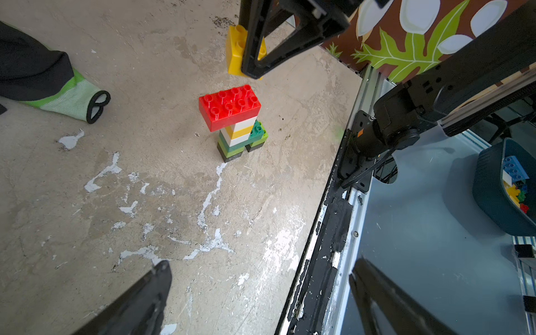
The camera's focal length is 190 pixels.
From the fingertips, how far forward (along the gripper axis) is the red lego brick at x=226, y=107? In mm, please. The red lego brick at x=226, y=107 is 143 mm ahead.
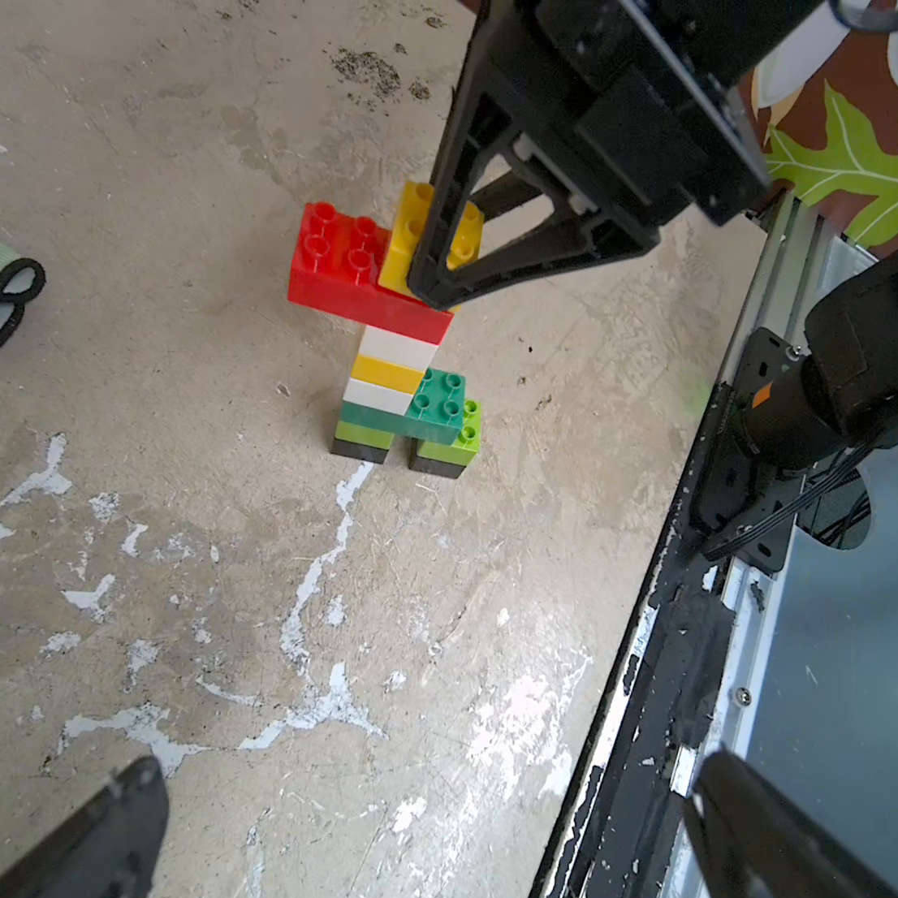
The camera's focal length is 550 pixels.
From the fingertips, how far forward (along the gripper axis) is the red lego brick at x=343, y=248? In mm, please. The red lego brick at x=343, y=248 is 157 mm ahead.
